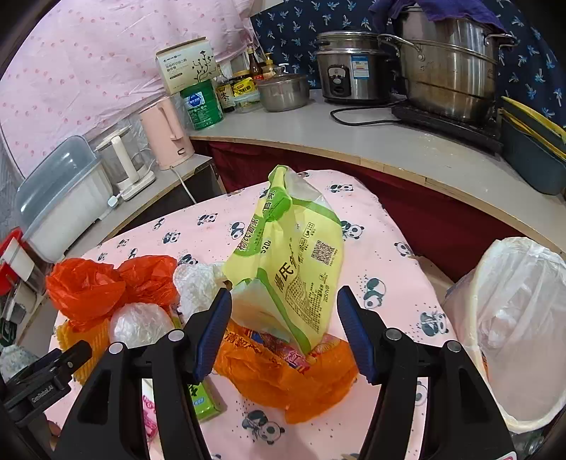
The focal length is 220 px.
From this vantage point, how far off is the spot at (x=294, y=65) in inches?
34.1 inches
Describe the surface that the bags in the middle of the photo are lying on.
They are lying on a light pink covering with a dark cartoon animal pattern.
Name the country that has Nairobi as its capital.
Nairobi is the capital of Kenya.
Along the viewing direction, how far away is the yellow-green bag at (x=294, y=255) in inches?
6.8 inches
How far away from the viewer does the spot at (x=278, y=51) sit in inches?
32.7 inches
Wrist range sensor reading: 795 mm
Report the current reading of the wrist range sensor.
The wrist range sensor reads 795 mm.
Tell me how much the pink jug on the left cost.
I can't tell what the pink jug cost from a photo.
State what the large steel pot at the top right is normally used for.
Cooking or steaming food
